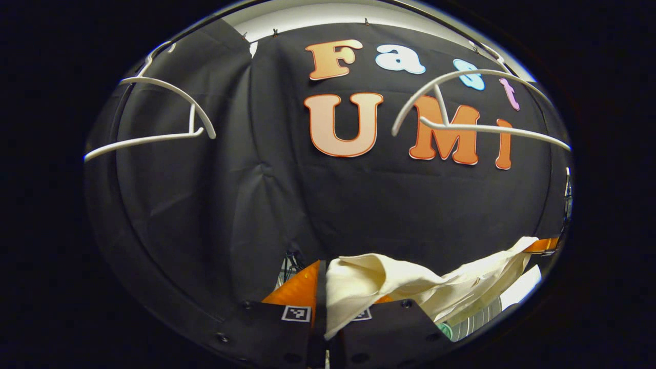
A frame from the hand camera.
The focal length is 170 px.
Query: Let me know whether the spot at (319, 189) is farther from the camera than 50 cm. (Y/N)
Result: Y
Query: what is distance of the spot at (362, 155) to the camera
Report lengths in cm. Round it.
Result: approx. 62 cm
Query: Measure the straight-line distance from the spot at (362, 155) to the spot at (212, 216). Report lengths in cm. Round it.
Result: approx. 65 cm
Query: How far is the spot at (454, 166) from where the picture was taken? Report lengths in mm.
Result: approx. 547 mm
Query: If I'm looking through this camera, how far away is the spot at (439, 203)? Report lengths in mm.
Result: approx. 622 mm
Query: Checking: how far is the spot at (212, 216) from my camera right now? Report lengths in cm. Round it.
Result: approx. 51 cm
